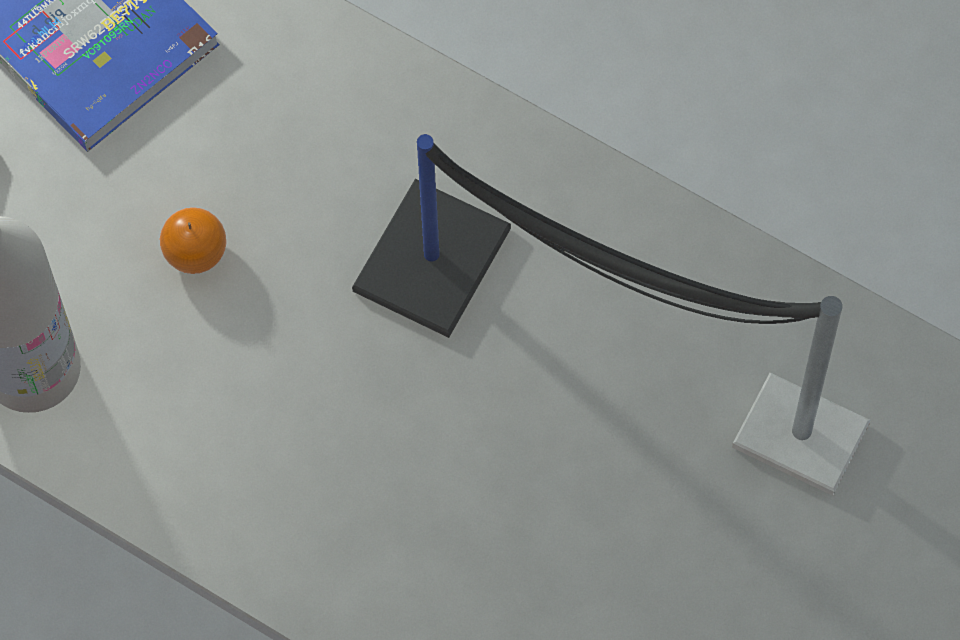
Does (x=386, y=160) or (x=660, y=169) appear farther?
(x=660, y=169)

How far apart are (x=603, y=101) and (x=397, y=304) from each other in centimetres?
85.5

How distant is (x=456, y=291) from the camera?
290.6 cm

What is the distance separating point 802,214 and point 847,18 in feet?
0.839

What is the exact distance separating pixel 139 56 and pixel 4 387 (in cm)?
35.8

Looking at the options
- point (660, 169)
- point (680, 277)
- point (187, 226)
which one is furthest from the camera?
point (660, 169)

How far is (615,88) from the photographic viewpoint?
12.144 feet

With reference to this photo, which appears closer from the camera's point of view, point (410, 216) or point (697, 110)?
point (410, 216)

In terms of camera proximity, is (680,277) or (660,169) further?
(660,169)

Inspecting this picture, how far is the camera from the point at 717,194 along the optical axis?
364.9 cm

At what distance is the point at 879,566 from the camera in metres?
2.819

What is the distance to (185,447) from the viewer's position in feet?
9.409

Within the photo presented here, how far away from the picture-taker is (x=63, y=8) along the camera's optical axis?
118.52 inches

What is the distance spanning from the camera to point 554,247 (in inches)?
108.79

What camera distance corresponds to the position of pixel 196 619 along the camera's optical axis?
346.5cm

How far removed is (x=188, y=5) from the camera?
3010 millimetres

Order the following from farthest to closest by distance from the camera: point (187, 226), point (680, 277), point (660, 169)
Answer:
1. point (660, 169)
2. point (187, 226)
3. point (680, 277)

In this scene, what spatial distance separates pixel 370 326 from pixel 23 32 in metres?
0.435

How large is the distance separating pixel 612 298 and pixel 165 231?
1.335 ft

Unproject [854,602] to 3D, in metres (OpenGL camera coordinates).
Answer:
(0.326, -0.246, -2.807)

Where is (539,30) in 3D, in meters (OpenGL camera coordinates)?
(0.069, 0.334, -3.731)

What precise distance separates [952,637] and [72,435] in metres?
0.794

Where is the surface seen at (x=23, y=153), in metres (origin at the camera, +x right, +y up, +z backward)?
(-0.421, 0.154, -2.980)
